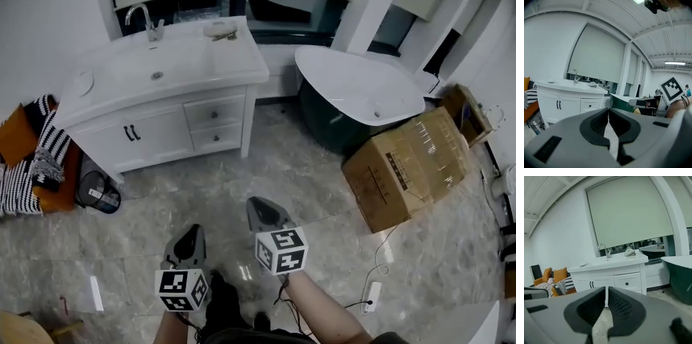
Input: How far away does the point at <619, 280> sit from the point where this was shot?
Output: 28.0 inches
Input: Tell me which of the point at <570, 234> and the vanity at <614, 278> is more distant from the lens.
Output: the point at <570, 234>
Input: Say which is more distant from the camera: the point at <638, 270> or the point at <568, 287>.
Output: the point at <568, 287>
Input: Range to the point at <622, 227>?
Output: 46.8 inches
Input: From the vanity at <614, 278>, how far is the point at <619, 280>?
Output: 2.5 inches
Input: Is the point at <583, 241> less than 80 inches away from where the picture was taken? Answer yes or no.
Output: yes
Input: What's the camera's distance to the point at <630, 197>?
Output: 38.8 inches
